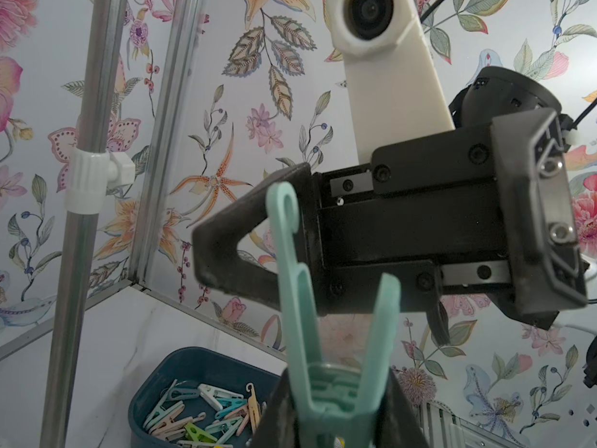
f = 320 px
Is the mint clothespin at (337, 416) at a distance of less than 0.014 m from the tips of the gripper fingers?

No

